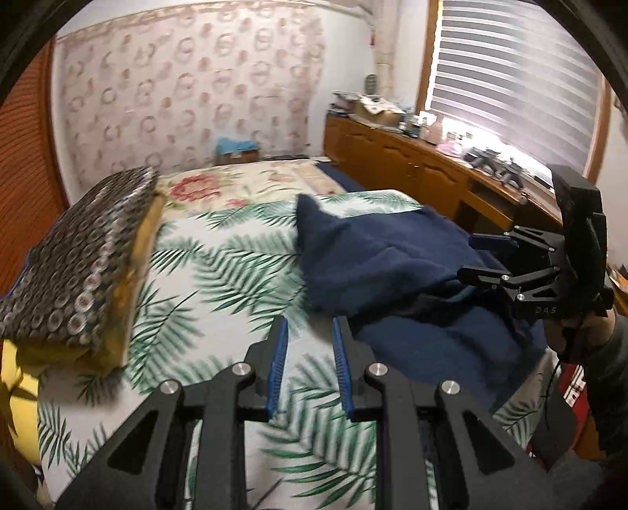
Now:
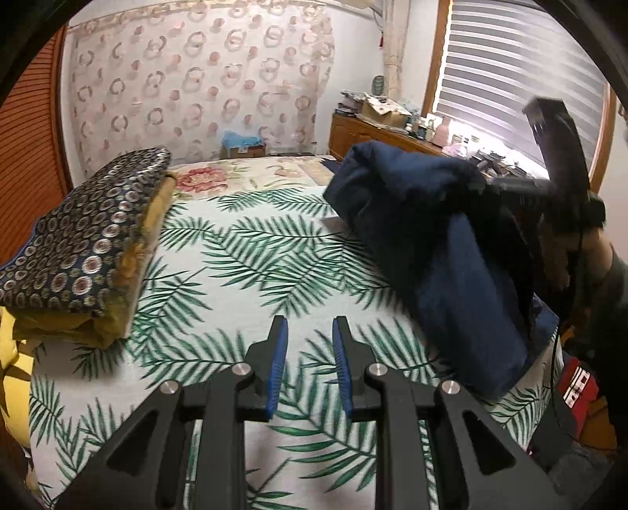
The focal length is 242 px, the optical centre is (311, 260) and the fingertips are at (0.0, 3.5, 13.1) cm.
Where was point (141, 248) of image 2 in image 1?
[132, 276]
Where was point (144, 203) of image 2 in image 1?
[132, 230]
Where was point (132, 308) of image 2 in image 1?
[127, 335]
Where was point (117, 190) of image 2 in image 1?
[104, 219]
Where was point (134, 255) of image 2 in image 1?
[125, 284]
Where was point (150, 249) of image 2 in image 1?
[141, 275]
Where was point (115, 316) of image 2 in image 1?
[111, 348]
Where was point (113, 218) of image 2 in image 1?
[101, 251]
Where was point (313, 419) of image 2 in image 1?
[304, 442]
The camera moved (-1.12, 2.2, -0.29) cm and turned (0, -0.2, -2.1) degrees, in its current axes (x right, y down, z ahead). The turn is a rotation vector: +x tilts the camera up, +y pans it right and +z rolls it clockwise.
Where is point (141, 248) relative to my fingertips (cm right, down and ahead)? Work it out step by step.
Match in image 1: (132, 276)
Lens distortion: too large to triangulate
Depth by eye ≈ 20.2 cm
Right of the camera ≈ -17.3 cm
Down from the camera ≈ -1.2 cm
From the fingertips = (right, down, depth) - fingertips = (-17.3, -1.2, 20.2) - (0.0, 3.5, 13.1) = (-17.3, -4.7, 7.1) cm
Is that point where the fingertips would close? no
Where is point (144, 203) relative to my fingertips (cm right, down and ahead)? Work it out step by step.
Match in image 1: (132, 230)
Lens distortion: too large to triangulate
Depth by eye ≈ 20.7 cm
Right of the camera ≈ -17.8 cm
Down from the camera ≈ -6.1 cm
From the fingertips = (right, down, depth) - fingertips = (-17.8, -6.1, 20.7) - (0.0, 3.5, 13.1) = (-17.8, -9.6, 7.6) cm
Is that point where the fingertips would close? no
